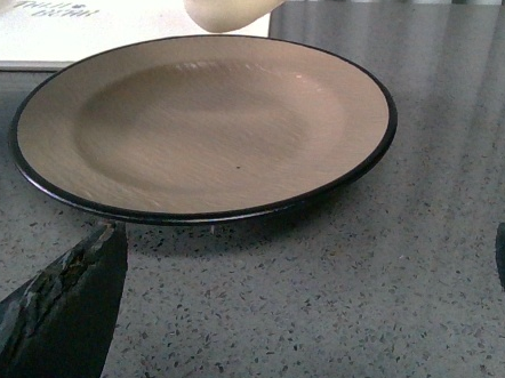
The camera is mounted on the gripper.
Robot, how far are your fingertips from the plate at (209, 128)?
Options: 0.704 m | 0.478 m | 0.325 m | 0.221 m
Answer: 0.221 m
